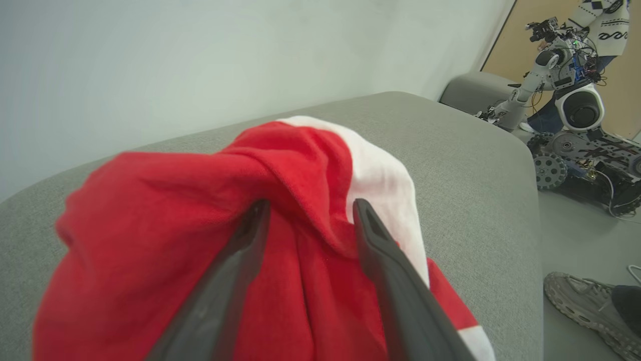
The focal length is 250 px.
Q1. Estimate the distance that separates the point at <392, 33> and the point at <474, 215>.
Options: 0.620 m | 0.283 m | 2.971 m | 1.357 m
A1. 0.620 m

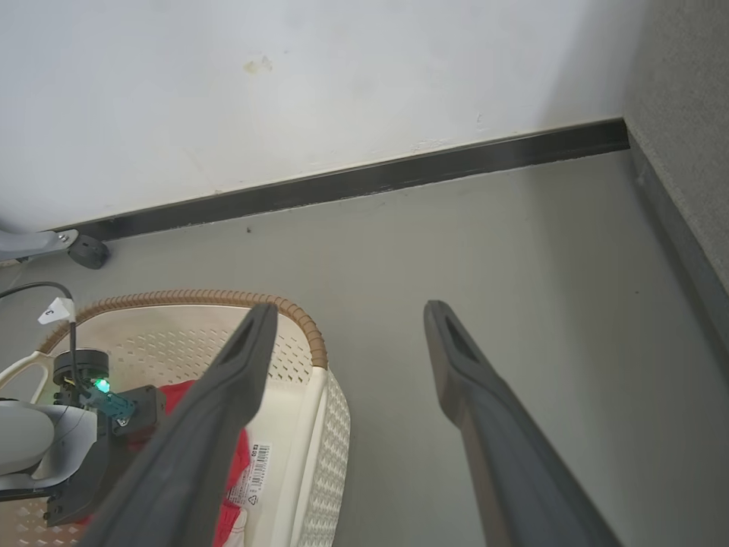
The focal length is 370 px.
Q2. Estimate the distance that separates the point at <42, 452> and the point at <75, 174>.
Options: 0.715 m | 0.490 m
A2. 0.490 m

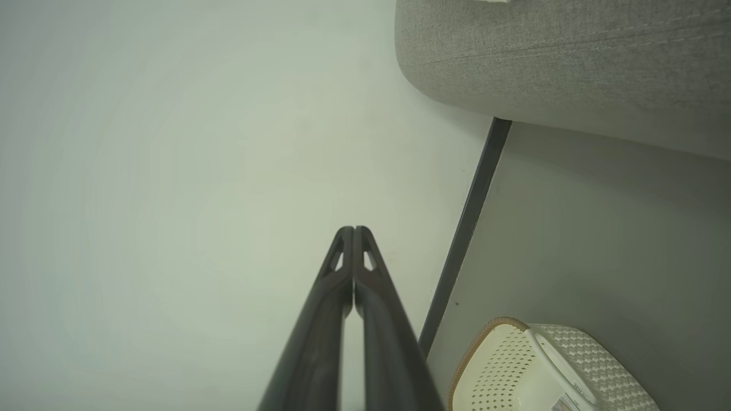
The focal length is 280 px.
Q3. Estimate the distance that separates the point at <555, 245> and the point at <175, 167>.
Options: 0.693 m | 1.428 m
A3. 0.693 m

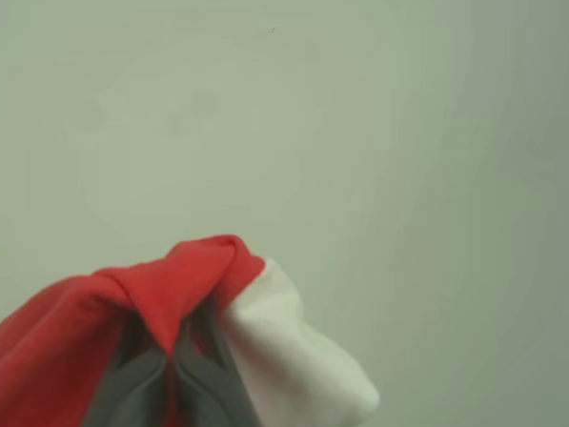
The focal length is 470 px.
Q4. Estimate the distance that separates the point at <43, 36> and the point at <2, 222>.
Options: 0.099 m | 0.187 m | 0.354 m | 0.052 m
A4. 0.187 m

